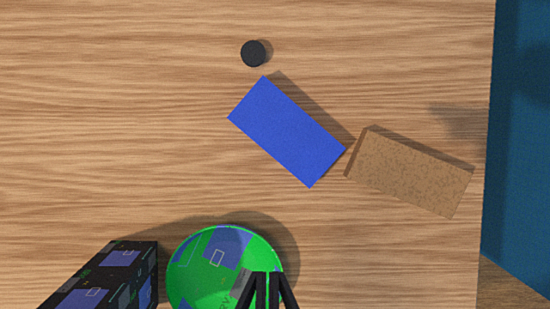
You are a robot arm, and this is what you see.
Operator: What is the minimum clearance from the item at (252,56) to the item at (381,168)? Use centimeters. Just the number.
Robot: 11
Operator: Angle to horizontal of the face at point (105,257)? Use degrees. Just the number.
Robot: 90
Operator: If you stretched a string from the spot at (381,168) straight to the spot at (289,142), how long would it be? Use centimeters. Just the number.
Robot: 8
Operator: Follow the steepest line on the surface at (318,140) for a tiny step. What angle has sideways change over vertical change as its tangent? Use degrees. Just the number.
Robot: 90
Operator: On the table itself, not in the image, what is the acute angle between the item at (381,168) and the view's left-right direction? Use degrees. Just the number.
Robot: 22
